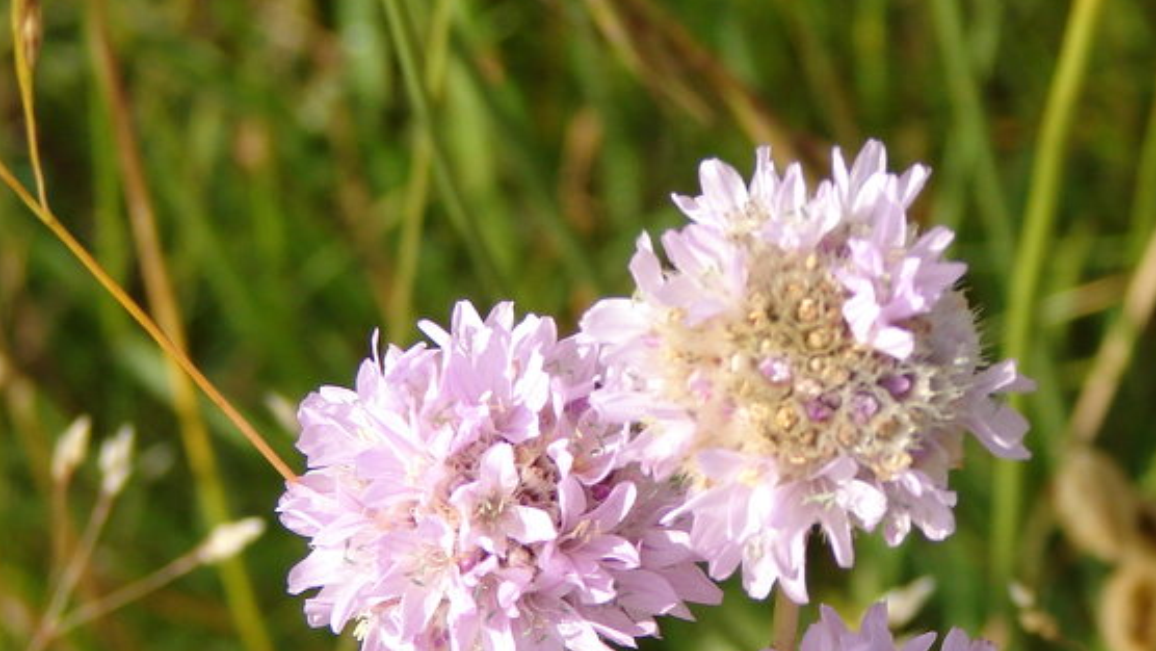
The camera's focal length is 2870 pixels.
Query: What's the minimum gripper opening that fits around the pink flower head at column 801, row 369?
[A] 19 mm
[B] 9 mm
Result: A
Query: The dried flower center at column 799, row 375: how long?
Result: 13 mm.
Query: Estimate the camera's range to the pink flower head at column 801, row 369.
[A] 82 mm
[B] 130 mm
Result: B
